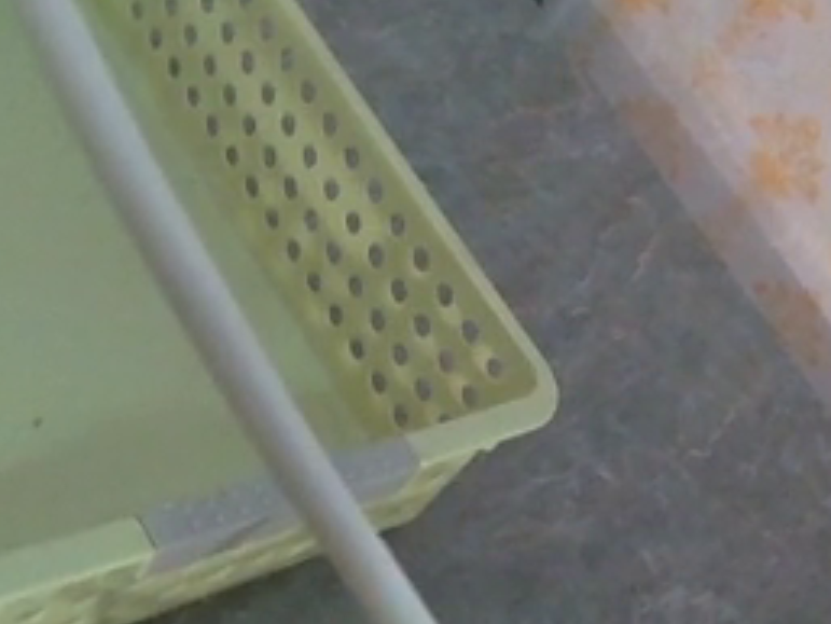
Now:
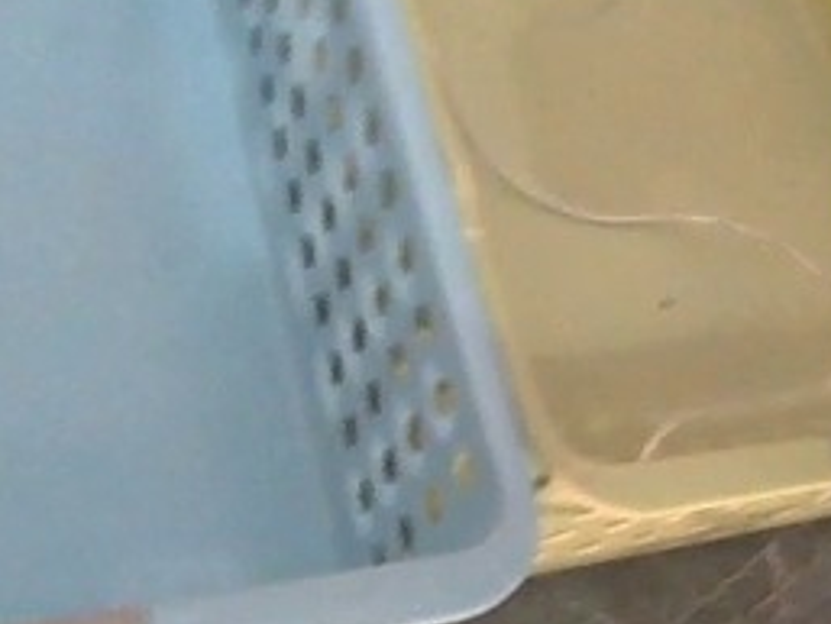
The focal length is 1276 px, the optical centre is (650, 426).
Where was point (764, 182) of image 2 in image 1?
[136, 295]
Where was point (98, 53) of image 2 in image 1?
out of view
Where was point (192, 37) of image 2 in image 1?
out of view
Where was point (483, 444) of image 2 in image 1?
out of view
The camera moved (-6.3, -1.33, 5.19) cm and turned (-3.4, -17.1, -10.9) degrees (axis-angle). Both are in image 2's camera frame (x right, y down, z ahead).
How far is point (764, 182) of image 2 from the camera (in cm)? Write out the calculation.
Same point in image 1: (136, 295)
Lens distortion: small
Corrected for the turn = (136, 295) rotated by (3.4, 17.1, 10.9) degrees = (575, 174)
Disparity in x = 575 - 764 = -189 px
Pixels from centre = 575 - 650 = -75 px
Depth = (focal length * move right - pixels from centre * move ahead) / disparity = (1276 * (-6.3) - (-75) * 5.19) / (-189) = (-8038.8 - (-389.25)) / (-189) = -7649.55 / (-189) = 40.5 cm
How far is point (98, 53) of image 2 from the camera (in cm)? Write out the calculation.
Same point in image 1: out of view, so can't triangulate
Estimated depth: about 30.8 cm
